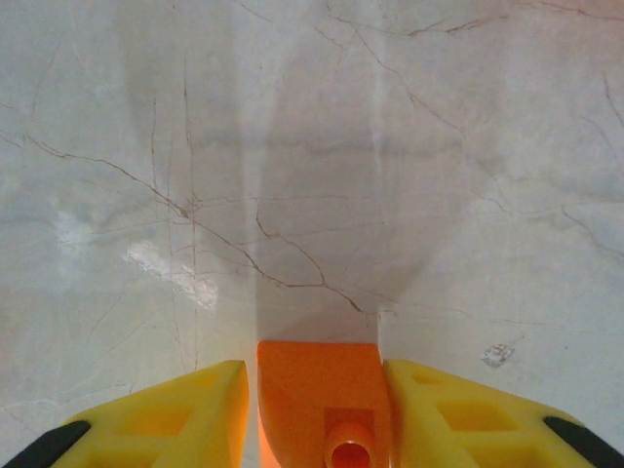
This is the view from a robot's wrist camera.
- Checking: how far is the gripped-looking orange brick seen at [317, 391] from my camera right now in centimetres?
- roughly 8.4 centimetres
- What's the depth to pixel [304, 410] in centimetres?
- roughly 8.1 centimetres
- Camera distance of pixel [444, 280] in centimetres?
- roughly 9.6 centimetres
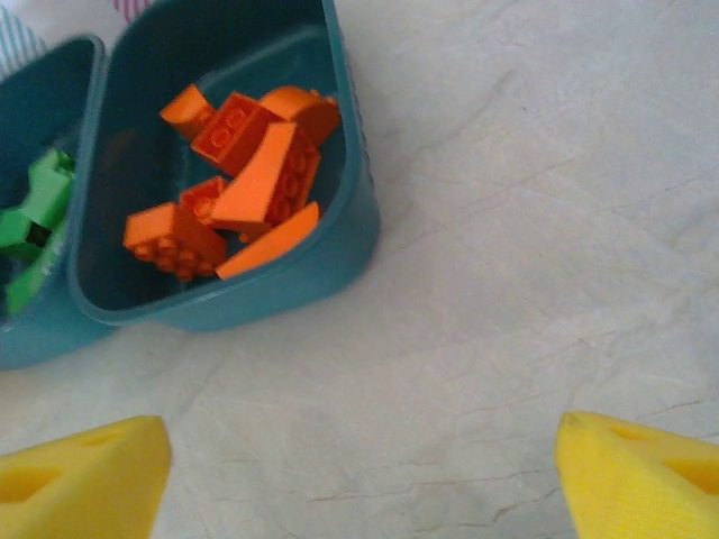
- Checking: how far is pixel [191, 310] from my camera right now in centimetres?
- roughly 20.3 centimetres
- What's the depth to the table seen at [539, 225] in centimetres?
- roughly 20.8 centimetres
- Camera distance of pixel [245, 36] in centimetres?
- roughly 32.9 centimetres
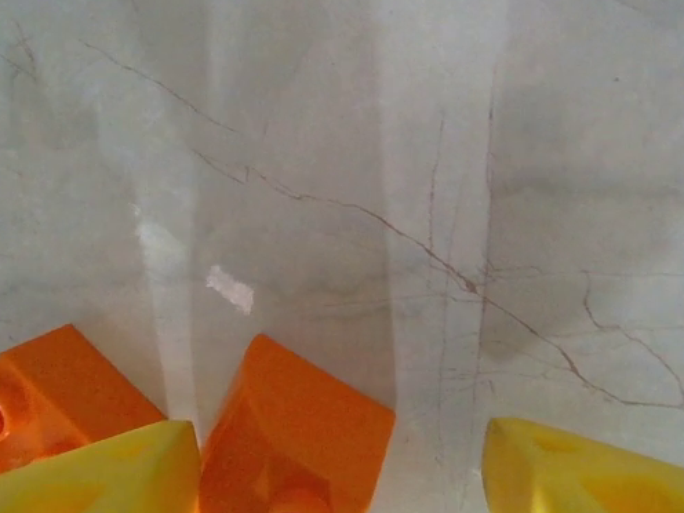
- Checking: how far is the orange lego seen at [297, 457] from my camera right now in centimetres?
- roughly 8.6 centimetres
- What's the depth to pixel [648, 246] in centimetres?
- roughly 8.9 centimetres
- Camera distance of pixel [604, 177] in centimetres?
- roughly 8.9 centimetres
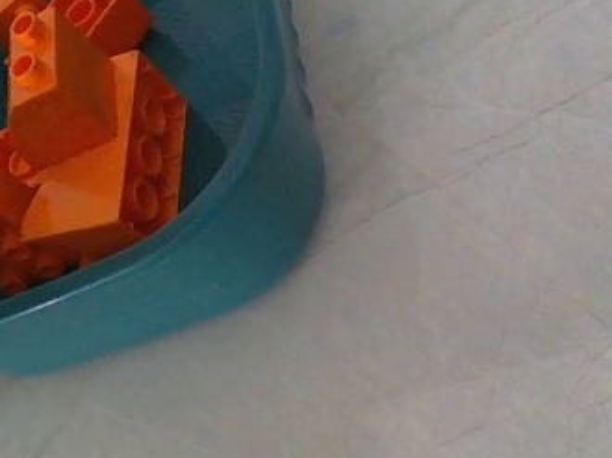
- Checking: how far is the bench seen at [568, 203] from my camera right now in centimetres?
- roughly 20.1 centimetres
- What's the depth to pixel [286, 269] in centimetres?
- roughly 22.1 centimetres
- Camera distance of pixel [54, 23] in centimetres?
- roughly 21.9 centimetres
